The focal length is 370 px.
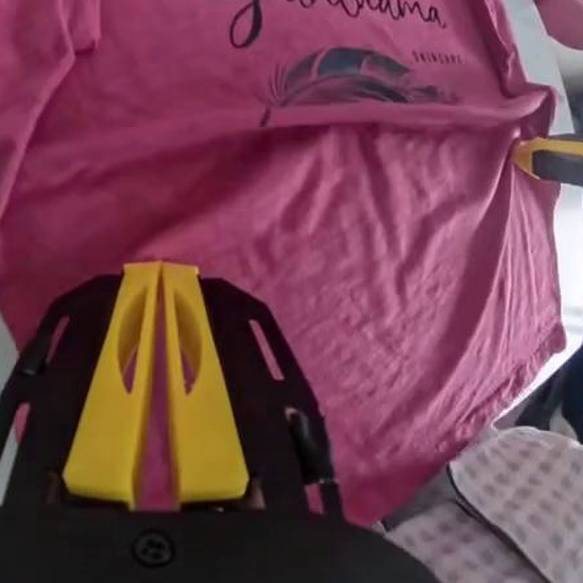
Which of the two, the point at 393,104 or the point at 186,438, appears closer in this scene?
the point at 186,438

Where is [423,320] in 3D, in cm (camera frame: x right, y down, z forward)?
(11.6, 2.5, 32.1)

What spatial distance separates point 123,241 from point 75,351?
135 mm

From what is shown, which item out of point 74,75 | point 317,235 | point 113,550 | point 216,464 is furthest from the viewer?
point 317,235

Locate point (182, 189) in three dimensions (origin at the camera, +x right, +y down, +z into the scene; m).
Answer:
(-0.063, -0.062, 0.209)

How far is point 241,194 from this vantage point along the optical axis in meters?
0.227

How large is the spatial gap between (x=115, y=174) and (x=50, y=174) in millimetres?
39

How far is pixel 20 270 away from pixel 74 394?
0.153 meters

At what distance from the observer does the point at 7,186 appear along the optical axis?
15.2 centimetres

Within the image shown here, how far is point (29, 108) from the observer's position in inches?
5.95

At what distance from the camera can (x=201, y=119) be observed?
208 mm

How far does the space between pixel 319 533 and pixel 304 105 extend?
24.9cm

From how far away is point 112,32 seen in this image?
0.562ft

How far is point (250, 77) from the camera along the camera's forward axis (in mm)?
220

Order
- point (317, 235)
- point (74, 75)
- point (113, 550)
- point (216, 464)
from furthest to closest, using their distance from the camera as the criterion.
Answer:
point (317, 235)
point (74, 75)
point (216, 464)
point (113, 550)

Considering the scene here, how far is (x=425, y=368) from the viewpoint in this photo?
13.10 inches

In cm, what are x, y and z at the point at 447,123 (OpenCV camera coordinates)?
(15.1, -14.4, 31.0)

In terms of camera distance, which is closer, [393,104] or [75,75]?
[75,75]

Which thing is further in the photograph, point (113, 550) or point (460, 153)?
point (460, 153)

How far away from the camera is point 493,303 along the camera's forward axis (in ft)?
1.204

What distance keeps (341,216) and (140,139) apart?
0.147 meters

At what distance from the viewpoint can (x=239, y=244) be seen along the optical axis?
0.230m

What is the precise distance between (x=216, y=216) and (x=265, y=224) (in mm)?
33
